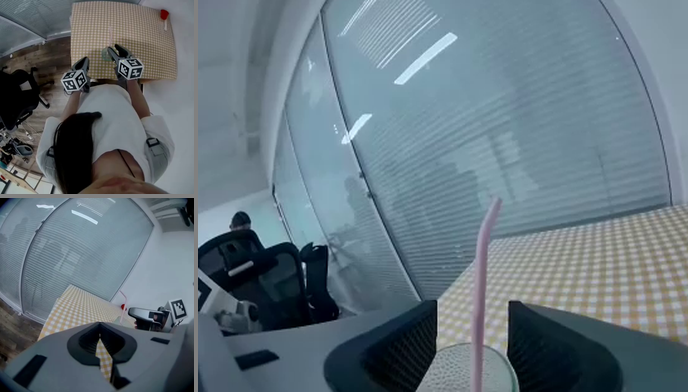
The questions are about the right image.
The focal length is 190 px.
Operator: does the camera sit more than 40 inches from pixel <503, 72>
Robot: No
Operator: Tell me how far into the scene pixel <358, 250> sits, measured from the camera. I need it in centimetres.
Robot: 124.4
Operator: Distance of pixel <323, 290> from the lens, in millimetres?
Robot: 1481
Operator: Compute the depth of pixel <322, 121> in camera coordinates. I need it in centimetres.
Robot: 109.0
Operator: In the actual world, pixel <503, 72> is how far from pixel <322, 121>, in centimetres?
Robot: 112.9
